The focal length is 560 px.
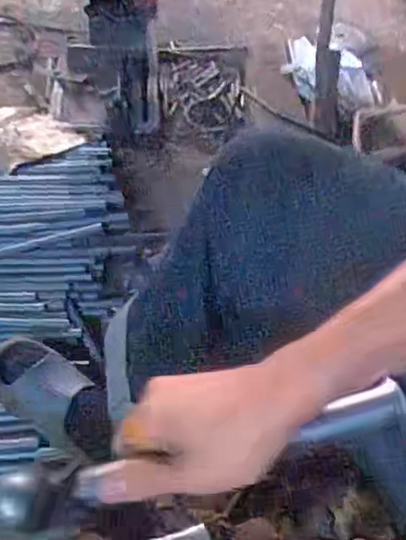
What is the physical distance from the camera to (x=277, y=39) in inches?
68.73

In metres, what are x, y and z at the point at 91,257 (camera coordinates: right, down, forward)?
(-0.190, -0.020, 0.936)

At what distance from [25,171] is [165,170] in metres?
0.33

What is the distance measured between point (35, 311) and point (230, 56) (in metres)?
0.97

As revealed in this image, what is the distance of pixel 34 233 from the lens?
0.93m

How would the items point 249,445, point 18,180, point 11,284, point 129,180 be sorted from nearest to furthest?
1. point 249,445
2. point 11,284
3. point 18,180
4. point 129,180

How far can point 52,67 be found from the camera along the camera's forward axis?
1.44m

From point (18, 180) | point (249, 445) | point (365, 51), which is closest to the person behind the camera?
point (249, 445)

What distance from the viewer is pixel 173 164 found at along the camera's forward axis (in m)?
1.27

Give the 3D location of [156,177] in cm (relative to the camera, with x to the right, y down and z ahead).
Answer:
(-10.5, -20.3, 123.8)

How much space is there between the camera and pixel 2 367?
0.70 m

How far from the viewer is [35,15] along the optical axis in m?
1.72

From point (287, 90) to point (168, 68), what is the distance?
310mm

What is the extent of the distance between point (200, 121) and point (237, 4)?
62.5 centimetres

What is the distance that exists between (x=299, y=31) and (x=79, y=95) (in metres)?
0.88

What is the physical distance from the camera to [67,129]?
3.955 feet

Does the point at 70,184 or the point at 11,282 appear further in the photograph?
the point at 70,184

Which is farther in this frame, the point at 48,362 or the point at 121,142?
the point at 121,142

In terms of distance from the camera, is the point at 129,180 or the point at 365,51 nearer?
the point at 129,180

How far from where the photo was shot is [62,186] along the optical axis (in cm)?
101.6

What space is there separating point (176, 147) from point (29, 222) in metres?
0.47

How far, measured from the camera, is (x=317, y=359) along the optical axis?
31.3 cm

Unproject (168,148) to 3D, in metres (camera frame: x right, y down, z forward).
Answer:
(-0.081, -0.272, 1.281)
